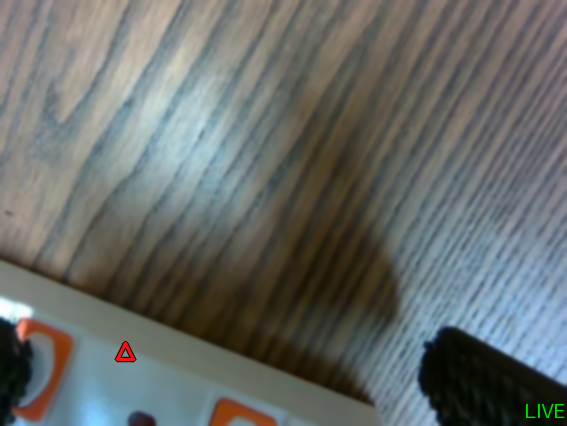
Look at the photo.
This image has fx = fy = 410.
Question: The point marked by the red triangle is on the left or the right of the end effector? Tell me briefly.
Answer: Left, no doubt.

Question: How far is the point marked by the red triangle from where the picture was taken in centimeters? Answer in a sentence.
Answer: I'd say 10.2 cm.

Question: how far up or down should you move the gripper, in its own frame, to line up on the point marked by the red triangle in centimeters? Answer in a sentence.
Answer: Go 0.7 cm down.

